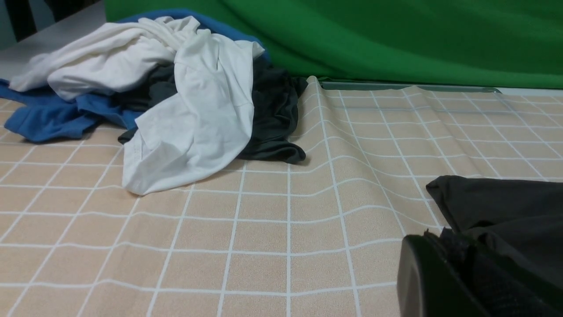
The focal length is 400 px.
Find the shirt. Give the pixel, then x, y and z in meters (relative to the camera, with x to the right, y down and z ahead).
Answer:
(506,211), at (0.203, 0.044, 0.363)

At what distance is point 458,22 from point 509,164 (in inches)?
10.72

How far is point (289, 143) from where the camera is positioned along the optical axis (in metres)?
0.436

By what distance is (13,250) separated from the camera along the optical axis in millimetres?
315

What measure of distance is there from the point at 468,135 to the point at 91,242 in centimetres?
43.5

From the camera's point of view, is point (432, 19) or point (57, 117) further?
point (432, 19)

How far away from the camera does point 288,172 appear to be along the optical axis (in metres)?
0.419

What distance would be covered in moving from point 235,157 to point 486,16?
452 mm

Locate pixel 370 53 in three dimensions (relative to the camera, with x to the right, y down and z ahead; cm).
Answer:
(13.8, -17.5, 63.1)

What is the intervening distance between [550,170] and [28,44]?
868 mm

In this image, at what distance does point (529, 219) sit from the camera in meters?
0.319

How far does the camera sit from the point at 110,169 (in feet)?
1.351

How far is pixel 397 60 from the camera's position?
63.5 cm

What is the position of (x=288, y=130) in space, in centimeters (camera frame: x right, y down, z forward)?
(0.6, -4.0, 47.9)

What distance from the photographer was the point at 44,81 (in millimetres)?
514

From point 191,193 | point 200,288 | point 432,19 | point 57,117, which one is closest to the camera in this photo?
point 200,288

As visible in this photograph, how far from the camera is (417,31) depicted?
24.38 inches

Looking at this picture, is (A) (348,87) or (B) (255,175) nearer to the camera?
(B) (255,175)
